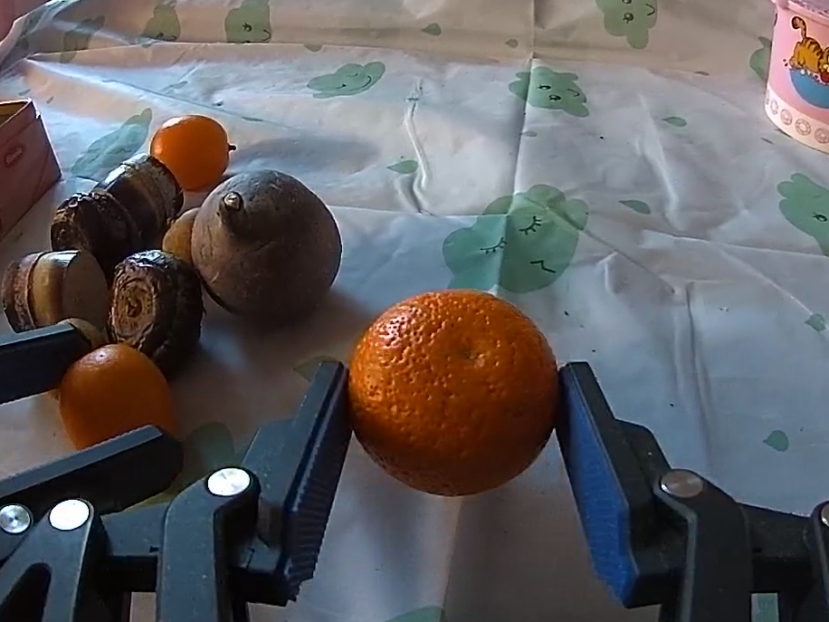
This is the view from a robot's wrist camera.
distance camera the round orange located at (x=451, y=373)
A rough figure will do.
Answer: 10cm.
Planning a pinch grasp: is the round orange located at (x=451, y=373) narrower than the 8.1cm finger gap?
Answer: Yes.
